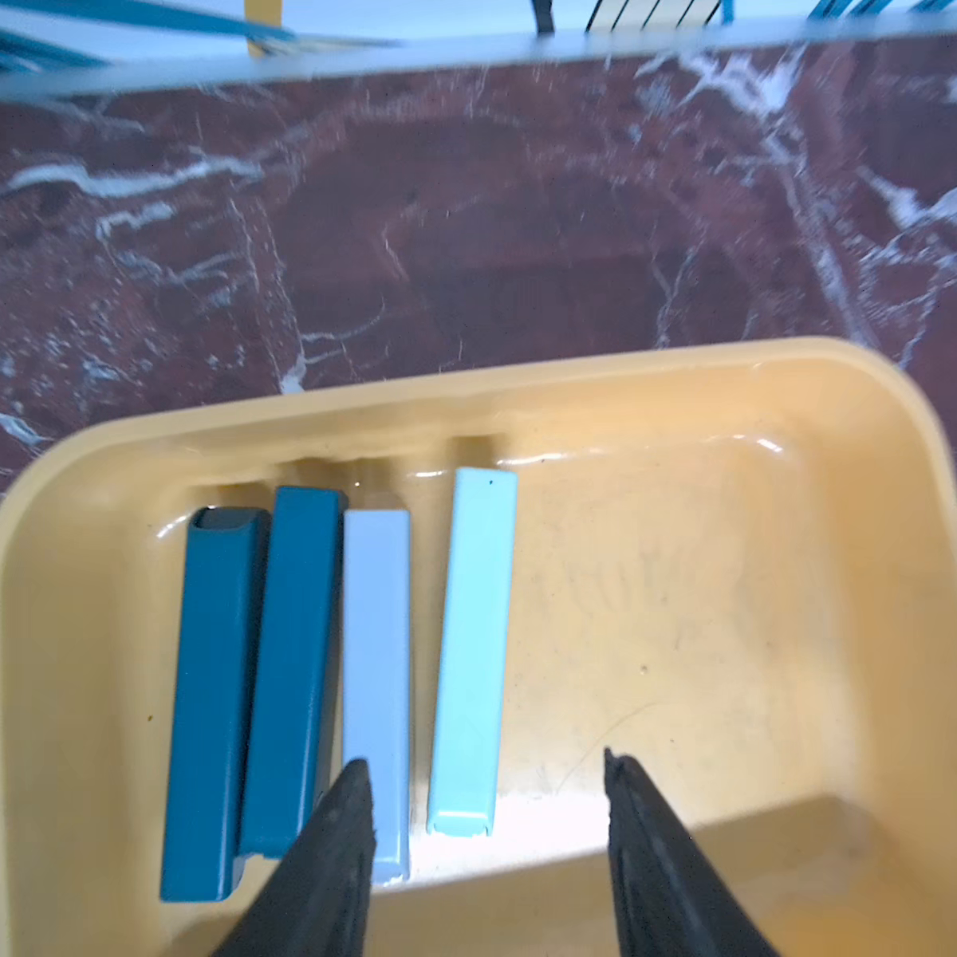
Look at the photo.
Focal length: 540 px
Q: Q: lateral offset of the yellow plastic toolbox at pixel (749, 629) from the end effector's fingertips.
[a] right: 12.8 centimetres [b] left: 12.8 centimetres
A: [a]
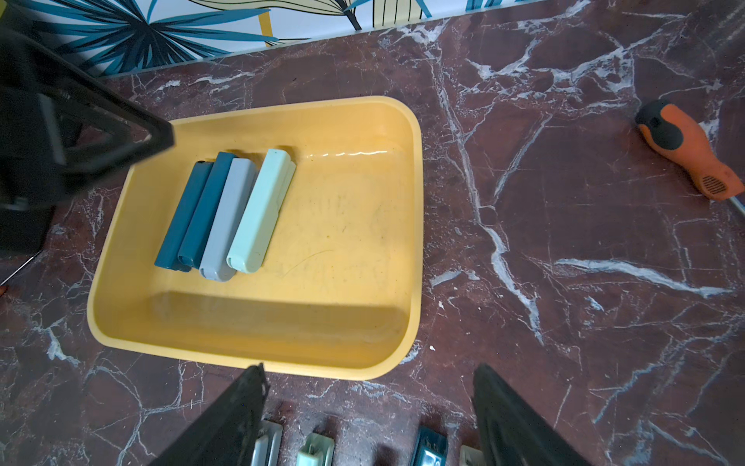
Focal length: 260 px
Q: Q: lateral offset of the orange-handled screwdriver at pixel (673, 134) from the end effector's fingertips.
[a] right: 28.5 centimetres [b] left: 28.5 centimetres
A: [a]
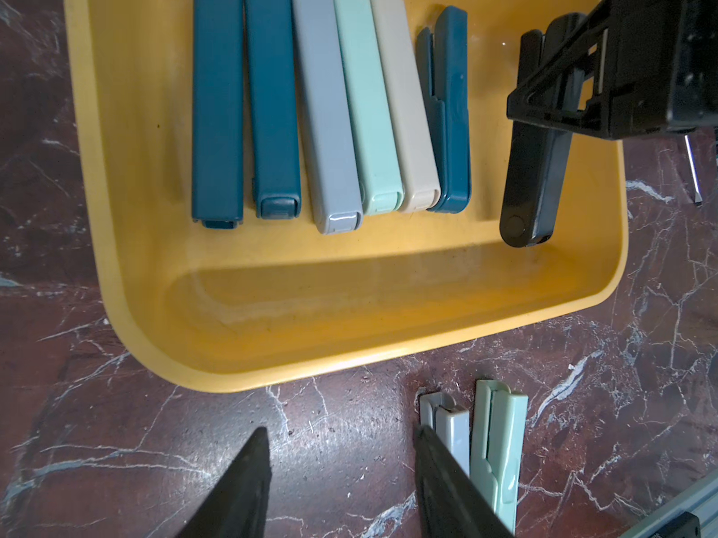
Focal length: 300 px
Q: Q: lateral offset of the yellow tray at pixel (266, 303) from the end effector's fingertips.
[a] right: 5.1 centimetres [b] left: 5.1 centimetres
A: [b]
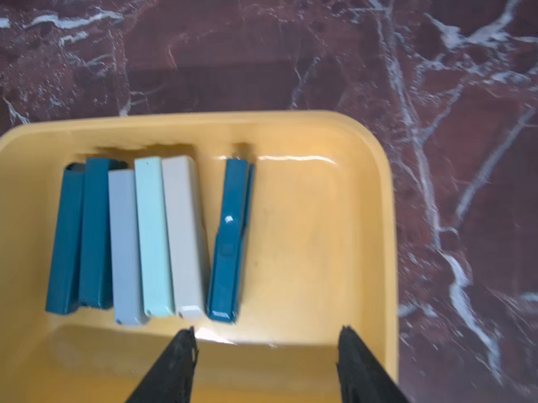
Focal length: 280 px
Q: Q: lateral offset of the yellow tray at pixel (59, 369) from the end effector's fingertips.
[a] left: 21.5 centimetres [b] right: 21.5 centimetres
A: [a]
